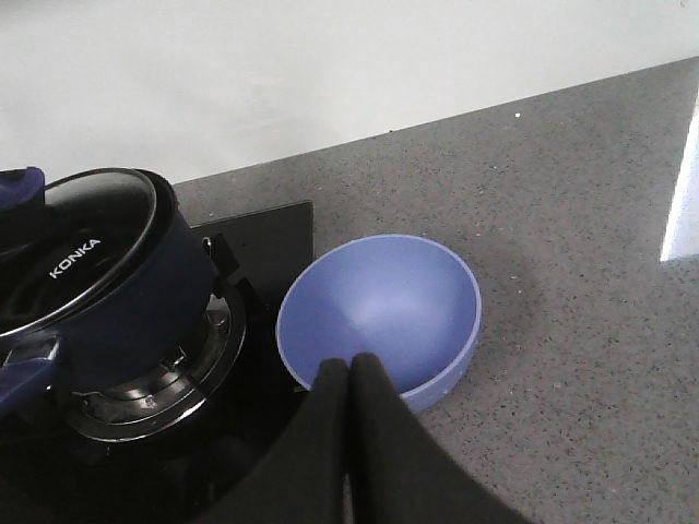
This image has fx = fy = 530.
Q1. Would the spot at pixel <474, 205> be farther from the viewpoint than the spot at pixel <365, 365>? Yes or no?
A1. Yes.

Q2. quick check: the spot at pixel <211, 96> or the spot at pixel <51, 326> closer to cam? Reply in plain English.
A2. Going with the spot at pixel <51, 326>.

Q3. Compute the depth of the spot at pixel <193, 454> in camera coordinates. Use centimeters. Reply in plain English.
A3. Around 41.8 centimetres.

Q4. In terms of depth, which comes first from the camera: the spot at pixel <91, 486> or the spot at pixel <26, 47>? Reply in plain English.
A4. Looks like the spot at pixel <91, 486>.

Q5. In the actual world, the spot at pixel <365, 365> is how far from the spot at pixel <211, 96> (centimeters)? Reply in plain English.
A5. My estimate is 58.0 centimetres.

